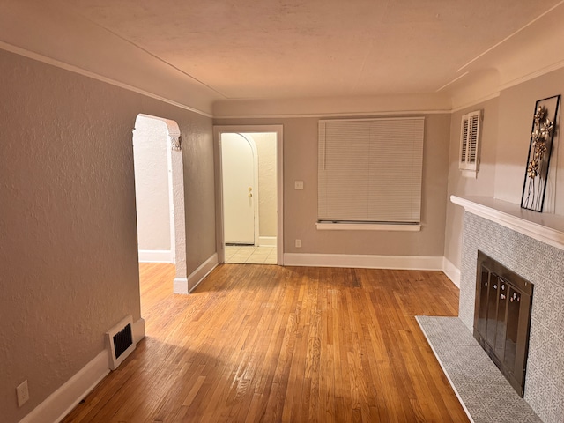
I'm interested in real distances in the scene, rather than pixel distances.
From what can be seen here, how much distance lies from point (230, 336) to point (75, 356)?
1.28m

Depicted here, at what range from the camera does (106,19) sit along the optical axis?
2.12 meters

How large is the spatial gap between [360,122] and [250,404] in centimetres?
380

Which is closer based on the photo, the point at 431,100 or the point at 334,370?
the point at 334,370

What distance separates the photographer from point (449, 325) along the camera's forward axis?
3.48 metres

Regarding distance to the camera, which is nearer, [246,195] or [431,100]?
[431,100]

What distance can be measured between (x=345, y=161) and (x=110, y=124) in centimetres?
321

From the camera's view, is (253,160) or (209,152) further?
(253,160)

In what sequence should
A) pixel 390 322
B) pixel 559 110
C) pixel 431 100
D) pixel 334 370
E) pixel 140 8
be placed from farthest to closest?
pixel 431 100
pixel 390 322
pixel 334 370
pixel 559 110
pixel 140 8

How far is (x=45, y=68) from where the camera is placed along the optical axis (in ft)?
6.93

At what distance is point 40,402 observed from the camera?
2.15 meters

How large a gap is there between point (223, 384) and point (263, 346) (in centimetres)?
60

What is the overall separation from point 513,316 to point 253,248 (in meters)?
4.61

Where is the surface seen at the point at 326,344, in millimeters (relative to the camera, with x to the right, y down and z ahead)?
(379, 1128, 3225)

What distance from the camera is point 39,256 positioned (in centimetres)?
211

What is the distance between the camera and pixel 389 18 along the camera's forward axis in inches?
84.2

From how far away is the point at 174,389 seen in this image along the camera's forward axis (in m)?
2.59

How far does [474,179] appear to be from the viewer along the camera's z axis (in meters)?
4.12

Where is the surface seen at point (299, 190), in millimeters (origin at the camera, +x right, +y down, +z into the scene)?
(243, -293, 5355)

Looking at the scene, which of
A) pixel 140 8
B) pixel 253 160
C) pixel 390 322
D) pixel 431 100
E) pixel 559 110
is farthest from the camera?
pixel 253 160

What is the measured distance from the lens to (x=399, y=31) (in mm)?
2355

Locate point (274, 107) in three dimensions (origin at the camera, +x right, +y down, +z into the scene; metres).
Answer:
(-0.10, -1.42, 5.20)

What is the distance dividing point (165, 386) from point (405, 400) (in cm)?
162
